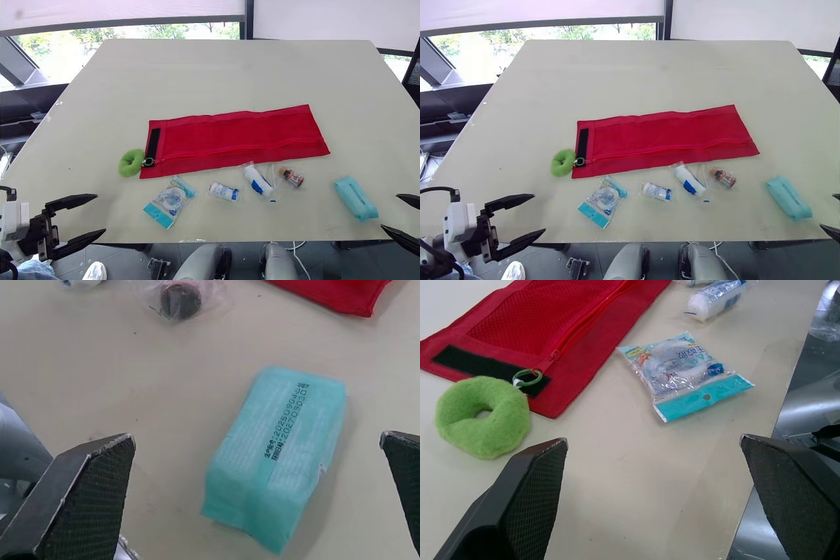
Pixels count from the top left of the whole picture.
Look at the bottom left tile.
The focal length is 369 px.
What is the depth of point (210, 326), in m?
0.242
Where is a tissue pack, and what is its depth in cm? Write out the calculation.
Pixel: (280, 455)
Edge pixels: (230, 426), (322, 476)
Span in the image = sqrt((322 - 230)**2 + (476 - 426)**2) = 105 px
Real span ~ 4.6 cm
Distance = focal length * real span / span in the image = 369 * 4.6 / 105 = 16.2 cm
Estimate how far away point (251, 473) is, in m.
0.160
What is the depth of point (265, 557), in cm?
15.4
